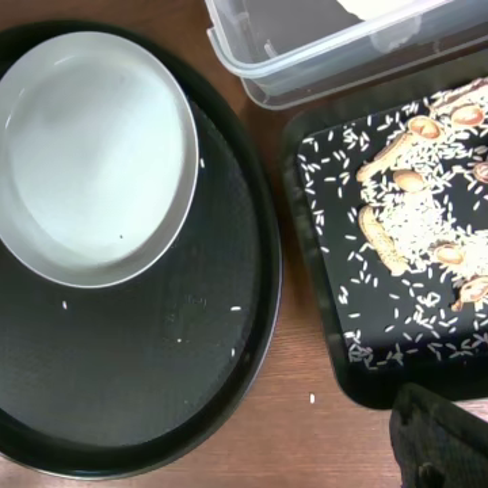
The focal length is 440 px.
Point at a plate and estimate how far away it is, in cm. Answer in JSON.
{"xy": [90, 153], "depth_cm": 34.4}
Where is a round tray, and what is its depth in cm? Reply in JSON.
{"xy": [107, 372], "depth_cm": 36.0}
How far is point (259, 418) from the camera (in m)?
0.329
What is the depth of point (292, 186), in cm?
29.8
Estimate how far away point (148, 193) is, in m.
0.332
